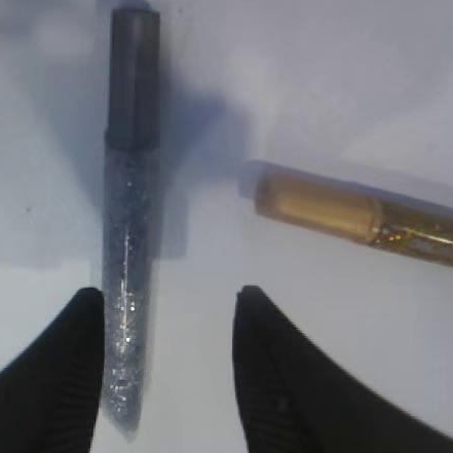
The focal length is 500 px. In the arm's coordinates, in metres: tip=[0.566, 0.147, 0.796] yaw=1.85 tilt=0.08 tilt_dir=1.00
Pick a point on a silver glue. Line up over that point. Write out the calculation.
Silver glue: at (127, 269)
Where the gripper would land: (163, 254)
Gap right in the picture ~ -0.010 m
Gap up in the picture ~ 0.001 m
Picture right, in the arm's axes = (cos(yaw), sin(yaw)) = (cos(1.85), sin(1.85)) = (-0.276, 0.961)
Picture up, in the arm's axes = (-sin(yaw), cos(yaw)) = (-0.961, -0.276)
Move = gap right * picture right + gap up * picture up = -0.010 * (-0.276, 0.961) + 0.001 * (-0.961, -0.276) = (0.002, -0.010) m
Goal = tip + move = (0.566, 0.147) + (0.002, -0.010) = (0.568, 0.137) m
Length of the move = sqrt(0.002**2 + (-0.010)**2) = 0.010 m
Lined up already (within 0.02 m)? 0.010 < 0.02, so yes
